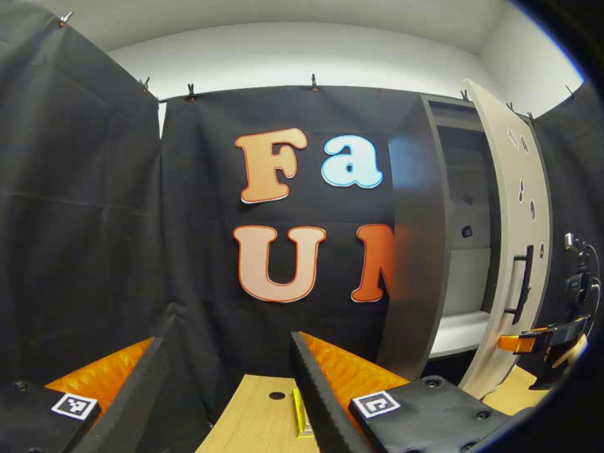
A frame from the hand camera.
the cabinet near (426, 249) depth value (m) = 0.61
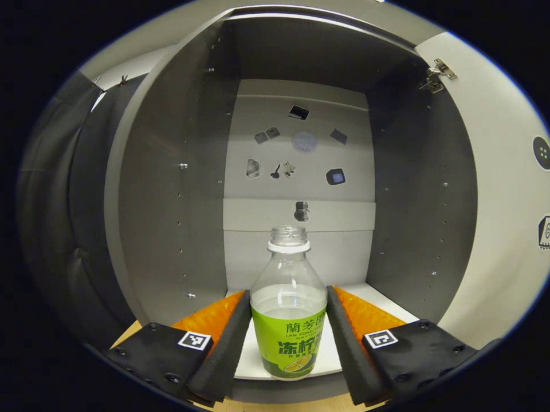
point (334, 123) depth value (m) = 0.41
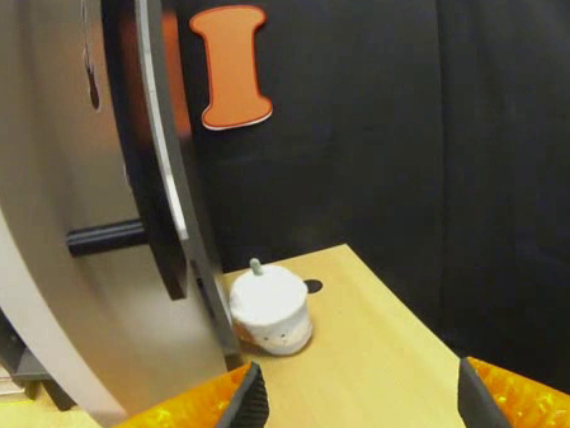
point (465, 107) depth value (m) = 0.82
